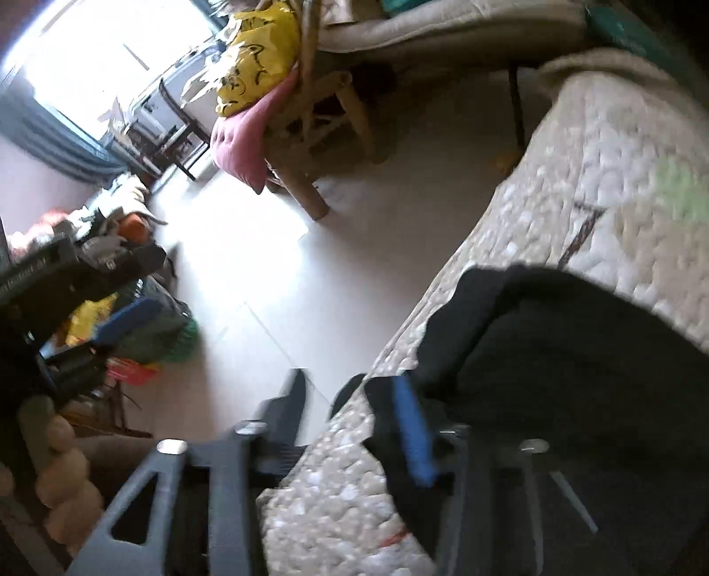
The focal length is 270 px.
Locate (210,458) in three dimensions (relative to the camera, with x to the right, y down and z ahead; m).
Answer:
(-0.040, 0.043, 0.061)

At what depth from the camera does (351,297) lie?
0.573m

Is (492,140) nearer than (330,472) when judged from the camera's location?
No

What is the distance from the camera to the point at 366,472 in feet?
0.404

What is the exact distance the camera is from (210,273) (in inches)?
33.22

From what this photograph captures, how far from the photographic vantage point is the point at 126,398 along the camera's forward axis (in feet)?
2.758

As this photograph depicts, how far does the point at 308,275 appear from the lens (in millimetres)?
648

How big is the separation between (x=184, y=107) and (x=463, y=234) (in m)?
1.613

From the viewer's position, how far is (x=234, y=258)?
81.4 centimetres

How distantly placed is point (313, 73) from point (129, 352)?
907 millimetres

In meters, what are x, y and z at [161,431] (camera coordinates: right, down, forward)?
(-0.630, 0.421, 0.672)

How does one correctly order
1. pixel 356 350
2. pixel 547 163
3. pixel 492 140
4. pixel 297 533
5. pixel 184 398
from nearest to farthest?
1. pixel 297 533
2. pixel 547 163
3. pixel 356 350
4. pixel 492 140
5. pixel 184 398

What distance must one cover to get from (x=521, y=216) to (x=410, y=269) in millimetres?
397

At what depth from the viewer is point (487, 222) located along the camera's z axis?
171 mm

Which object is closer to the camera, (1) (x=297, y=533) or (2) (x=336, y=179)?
(1) (x=297, y=533)

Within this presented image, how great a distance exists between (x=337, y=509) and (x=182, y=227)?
1415 millimetres

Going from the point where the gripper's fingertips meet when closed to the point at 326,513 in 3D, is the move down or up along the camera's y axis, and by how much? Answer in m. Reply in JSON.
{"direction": "down", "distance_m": 0.080}

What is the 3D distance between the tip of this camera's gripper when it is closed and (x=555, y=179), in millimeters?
190

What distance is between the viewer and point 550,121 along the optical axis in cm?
16.4

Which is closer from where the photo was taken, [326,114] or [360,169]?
[326,114]

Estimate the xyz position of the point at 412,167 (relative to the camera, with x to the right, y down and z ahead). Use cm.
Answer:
(16.8, -37.3, 65.9)

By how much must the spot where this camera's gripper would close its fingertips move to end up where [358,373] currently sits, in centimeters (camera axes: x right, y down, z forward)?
(1.4, 9.1, 37.1)

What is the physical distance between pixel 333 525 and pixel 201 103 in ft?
4.785

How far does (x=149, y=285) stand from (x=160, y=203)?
1.512 meters

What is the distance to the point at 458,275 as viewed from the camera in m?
0.164

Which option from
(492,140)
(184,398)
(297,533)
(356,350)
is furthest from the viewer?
(184,398)

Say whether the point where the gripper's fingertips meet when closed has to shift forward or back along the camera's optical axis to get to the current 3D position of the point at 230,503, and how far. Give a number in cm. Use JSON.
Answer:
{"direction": "back", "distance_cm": 8.2}
